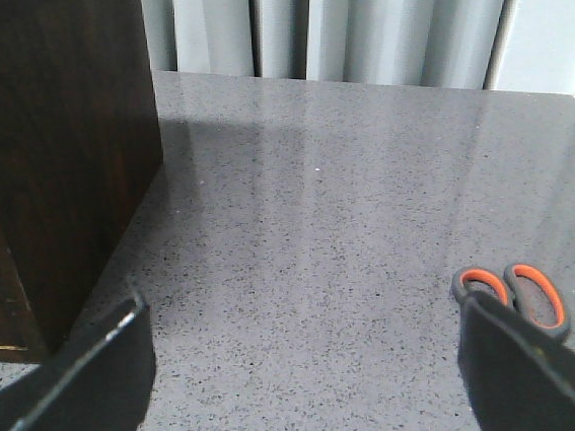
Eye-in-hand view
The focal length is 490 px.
Question: How far must I translate sideways so my jaws align with the scissors? Round it.
Answer: Right by 6 inches

Question: How far does the TCP still need to travel forward to reach the level of the scissors? Round it.
Answer: 9 inches

